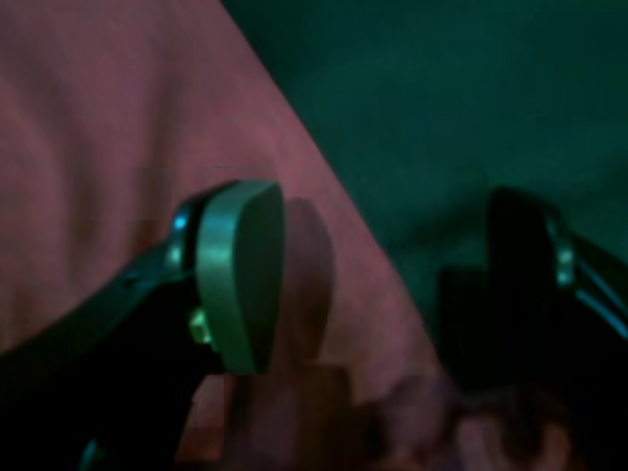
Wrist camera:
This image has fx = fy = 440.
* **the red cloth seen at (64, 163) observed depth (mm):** 150
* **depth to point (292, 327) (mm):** 132
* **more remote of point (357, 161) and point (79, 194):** point (79, 194)
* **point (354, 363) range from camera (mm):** 127
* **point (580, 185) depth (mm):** 112
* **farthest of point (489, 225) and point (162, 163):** point (162, 163)
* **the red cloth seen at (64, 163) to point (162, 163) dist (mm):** 32
